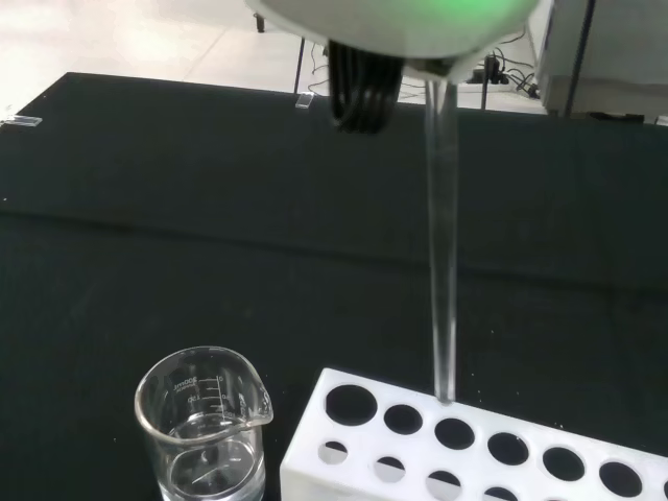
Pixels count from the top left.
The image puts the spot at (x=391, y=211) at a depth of 0.654 m.
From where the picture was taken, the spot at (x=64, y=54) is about 2.634 m away.
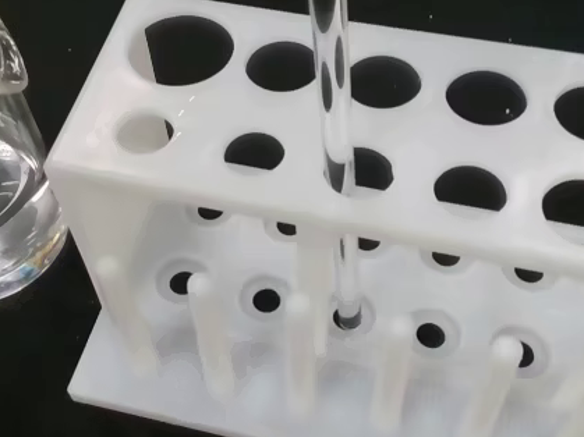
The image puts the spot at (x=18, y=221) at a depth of 0.280 m.
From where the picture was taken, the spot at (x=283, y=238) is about 0.307 m away.
